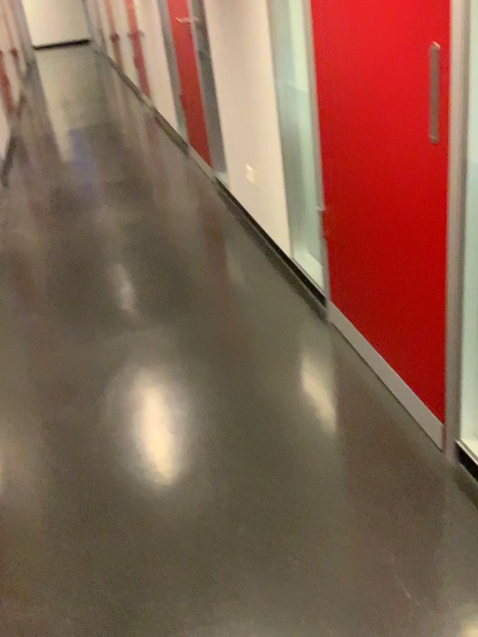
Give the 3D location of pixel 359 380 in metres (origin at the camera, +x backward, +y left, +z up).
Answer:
(-2.46, -0.43, -0.22)

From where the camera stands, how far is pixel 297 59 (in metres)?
2.74

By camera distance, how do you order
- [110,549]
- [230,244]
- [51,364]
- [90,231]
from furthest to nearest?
[90,231] > [230,244] > [51,364] > [110,549]

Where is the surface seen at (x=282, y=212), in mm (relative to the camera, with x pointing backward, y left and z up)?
(-3423, -213, 526)

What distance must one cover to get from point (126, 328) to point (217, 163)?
6.92ft

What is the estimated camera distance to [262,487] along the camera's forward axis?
204 cm

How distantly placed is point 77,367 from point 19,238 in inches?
70.1

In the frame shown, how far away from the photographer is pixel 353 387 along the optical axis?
2437mm

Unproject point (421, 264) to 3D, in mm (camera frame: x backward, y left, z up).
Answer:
(-1961, -520, 155)

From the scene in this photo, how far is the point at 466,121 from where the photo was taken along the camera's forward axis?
156cm

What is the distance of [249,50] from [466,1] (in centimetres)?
194

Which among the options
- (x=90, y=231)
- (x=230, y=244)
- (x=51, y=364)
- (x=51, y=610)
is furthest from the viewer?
(x=90, y=231)

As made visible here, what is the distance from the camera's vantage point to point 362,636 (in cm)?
155

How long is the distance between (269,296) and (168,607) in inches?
68.1

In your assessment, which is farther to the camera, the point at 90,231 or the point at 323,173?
the point at 90,231

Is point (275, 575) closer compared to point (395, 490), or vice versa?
point (275, 575)

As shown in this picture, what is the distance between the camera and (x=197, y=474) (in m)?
2.13

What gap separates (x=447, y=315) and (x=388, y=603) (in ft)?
2.42

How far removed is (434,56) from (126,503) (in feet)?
4.82

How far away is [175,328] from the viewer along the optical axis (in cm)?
302

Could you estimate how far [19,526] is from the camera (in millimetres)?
2015

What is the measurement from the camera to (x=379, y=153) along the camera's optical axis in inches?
81.3

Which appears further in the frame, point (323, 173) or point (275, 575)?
point (323, 173)
